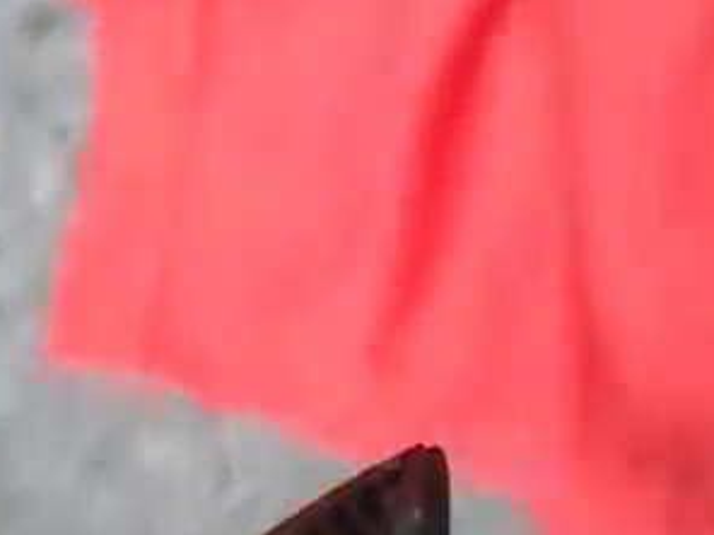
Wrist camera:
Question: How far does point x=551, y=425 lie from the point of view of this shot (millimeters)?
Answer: Its depth is about 217 mm.

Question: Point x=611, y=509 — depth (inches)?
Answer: Depth: 8.8 in.

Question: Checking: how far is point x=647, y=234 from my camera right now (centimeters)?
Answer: It's about 20.4 cm away.

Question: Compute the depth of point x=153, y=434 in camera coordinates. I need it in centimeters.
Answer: I'd estimate 22.0 cm.

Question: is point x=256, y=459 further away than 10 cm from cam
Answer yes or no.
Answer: Yes.

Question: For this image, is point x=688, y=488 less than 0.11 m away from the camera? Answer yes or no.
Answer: No.

